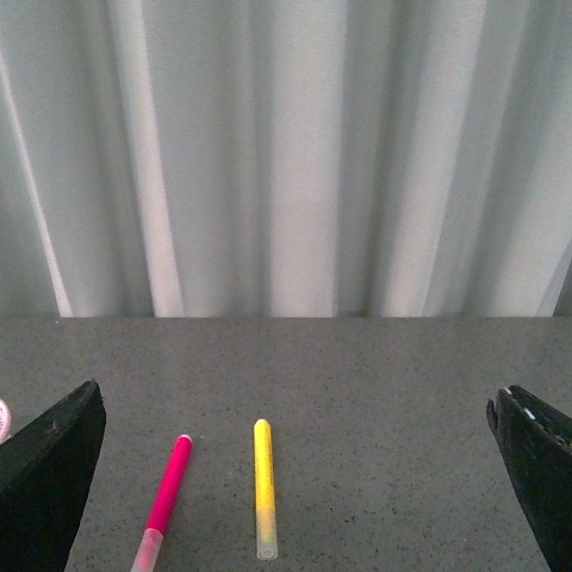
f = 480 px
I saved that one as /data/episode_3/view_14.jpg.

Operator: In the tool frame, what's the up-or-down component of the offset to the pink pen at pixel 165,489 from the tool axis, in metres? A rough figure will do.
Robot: down by 0.27 meters
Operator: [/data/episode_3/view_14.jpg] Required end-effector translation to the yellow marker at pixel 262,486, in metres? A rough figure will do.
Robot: left by 0.00 meters / down by 0.27 meters / forward by 0.18 meters
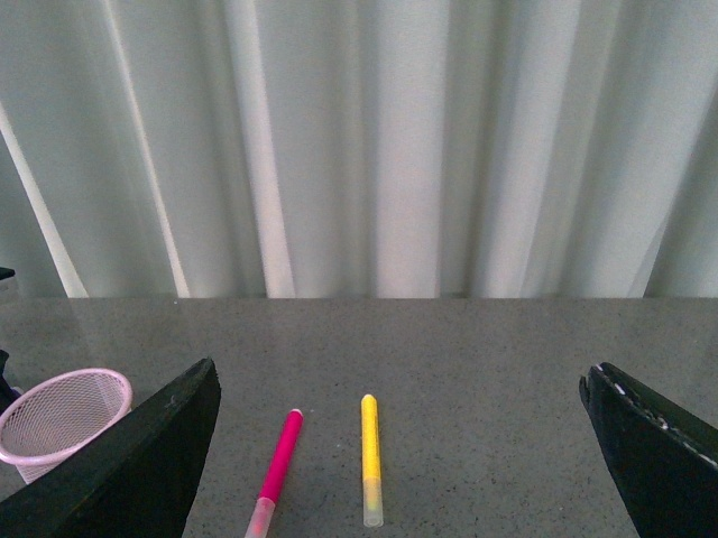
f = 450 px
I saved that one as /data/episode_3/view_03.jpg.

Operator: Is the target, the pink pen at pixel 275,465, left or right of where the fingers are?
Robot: left
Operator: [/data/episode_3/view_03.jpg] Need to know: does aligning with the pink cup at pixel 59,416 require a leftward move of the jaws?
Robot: yes
